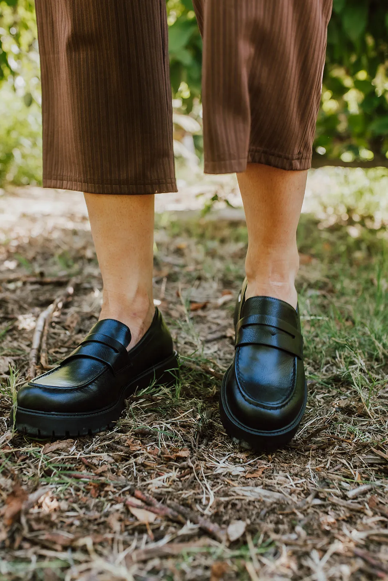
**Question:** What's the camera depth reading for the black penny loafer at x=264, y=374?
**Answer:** 33.1 inches

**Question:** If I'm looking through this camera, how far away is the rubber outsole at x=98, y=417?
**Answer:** 33.9 inches

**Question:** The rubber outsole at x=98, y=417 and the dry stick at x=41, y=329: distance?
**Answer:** 11.8 inches

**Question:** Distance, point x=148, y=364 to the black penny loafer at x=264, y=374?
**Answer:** 7.7 inches

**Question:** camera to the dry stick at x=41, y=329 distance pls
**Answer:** 43.8 inches

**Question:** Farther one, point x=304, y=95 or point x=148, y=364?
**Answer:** point x=148, y=364

